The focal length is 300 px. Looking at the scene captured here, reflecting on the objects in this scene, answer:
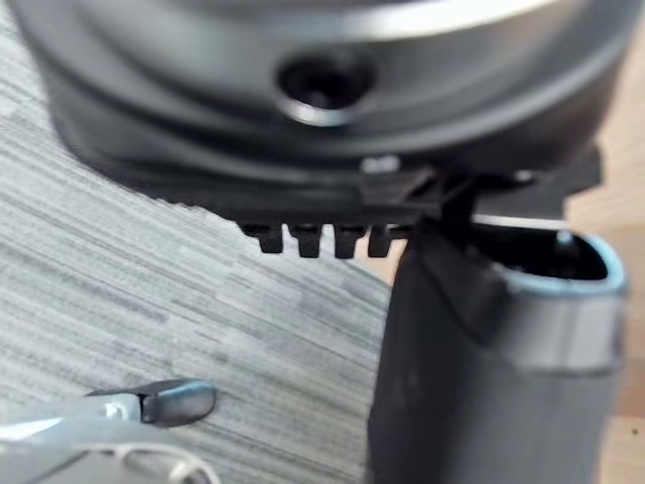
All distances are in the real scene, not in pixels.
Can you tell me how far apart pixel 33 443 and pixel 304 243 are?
0.240 metres

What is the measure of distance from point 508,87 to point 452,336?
0.136 feet

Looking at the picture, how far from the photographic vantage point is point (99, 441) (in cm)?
20.2

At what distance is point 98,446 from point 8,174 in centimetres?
55.9

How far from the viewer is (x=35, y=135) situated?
0.516 meters

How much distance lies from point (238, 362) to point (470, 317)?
54.3cm

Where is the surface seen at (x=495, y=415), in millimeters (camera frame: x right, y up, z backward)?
(27, -26, -52)

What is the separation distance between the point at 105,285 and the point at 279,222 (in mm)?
561

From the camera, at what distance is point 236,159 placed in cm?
4.6

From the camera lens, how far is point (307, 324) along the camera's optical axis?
1.952ft

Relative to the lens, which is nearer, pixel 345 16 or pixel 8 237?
pixel 345 16

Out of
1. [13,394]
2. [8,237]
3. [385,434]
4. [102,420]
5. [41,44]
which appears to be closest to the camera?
[41,44]

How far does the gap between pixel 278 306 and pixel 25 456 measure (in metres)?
0.422

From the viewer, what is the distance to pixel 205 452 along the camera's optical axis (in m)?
0.474

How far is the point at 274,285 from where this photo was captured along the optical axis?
59.3 cm

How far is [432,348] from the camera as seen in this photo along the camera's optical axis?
2.44 inches

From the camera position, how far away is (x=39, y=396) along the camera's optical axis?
0.422 meters

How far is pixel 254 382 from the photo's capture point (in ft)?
1.735

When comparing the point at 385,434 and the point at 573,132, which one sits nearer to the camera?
the point at 573,132

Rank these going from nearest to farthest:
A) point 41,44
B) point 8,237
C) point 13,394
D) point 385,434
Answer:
point 41,44
point 385,434
point 13,394
point 8,237

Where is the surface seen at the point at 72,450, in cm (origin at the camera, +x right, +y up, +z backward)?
(-16.8, -11.8, -18.6)

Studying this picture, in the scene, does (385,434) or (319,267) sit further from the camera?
(319,267)

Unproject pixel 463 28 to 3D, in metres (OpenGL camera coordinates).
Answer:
(0.016, 0.031, -0.038)
